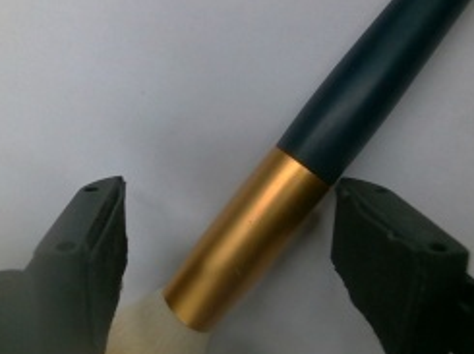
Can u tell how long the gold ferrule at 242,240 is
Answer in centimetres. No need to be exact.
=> Approximately 5 cm.
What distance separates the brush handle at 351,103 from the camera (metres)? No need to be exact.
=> Approximately 0.10 m.
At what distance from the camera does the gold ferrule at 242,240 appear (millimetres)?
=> It's roughly 102 mm from the lens.
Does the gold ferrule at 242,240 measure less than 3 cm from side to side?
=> Yes.
